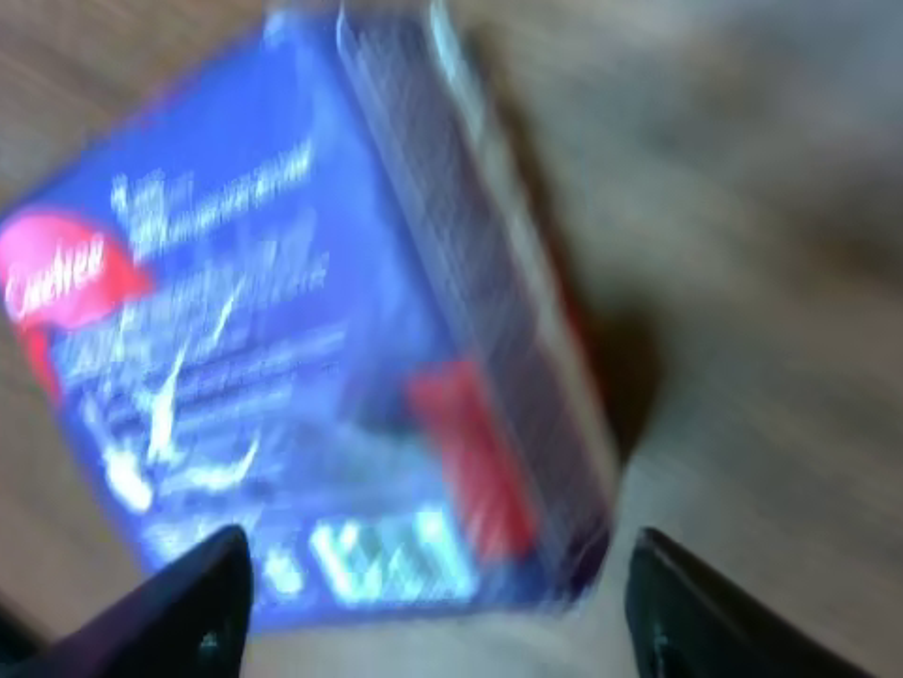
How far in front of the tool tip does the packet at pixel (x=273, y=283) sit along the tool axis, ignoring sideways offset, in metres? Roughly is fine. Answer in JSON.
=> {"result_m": 0.04}
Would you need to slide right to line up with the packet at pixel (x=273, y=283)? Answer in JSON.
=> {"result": false}
